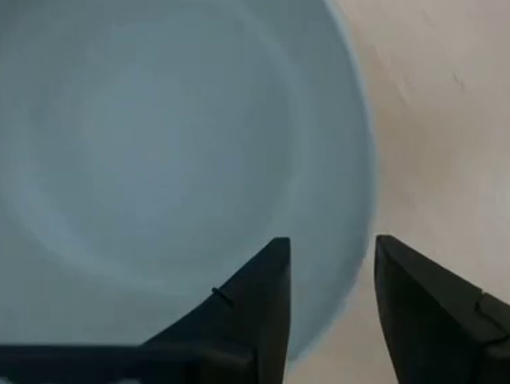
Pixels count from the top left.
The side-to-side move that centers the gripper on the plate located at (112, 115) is 0.077 m left.
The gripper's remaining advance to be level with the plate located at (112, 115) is 0.065 m.
